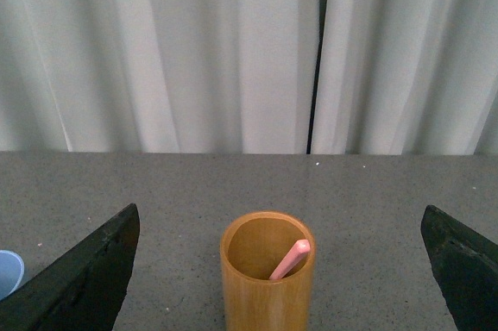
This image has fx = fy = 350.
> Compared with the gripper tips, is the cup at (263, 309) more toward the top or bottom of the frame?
bottom
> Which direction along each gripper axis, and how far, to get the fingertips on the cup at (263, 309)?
right: 6 mm; down: 179 mm; forward: 87 mm
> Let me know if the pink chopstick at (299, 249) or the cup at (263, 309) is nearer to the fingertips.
pink chopstick
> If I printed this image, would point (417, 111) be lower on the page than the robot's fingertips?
no
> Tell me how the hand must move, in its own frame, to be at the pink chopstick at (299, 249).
right: 22 mm; down: 83 mm; forward: 61 mm
